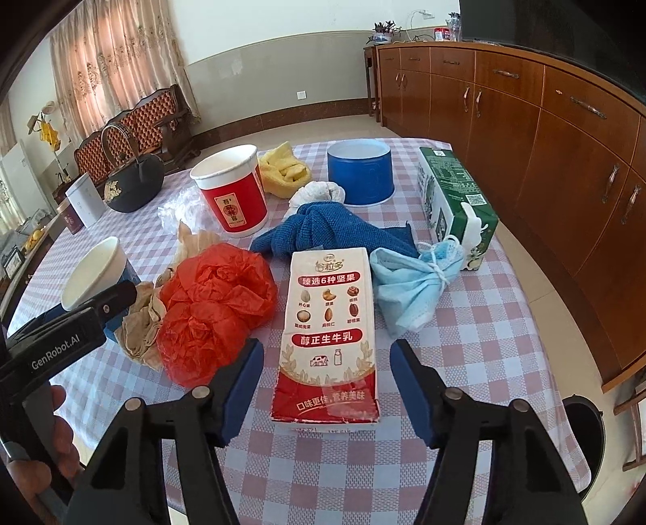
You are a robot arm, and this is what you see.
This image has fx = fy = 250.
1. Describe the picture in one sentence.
A two-jawed gripper faces a checked table holding cups, a black kettle, a red plastic bag, a packet with pictures of nuts, cloths, a face mask and a green carton, with wooden cabinets and a bench behind.
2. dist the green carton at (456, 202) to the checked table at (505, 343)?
Somewhere around 106 millimeters.
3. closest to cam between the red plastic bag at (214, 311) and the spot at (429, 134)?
Pretty sure it's the red plastic bag at (214, 311).
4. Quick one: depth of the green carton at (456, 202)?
Around 155 millimeters.
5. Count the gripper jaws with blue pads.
There are two gripper jaws with blue pads.
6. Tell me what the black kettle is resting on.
The checked tablecloth
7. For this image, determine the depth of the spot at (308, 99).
Around 2001 millimeters.
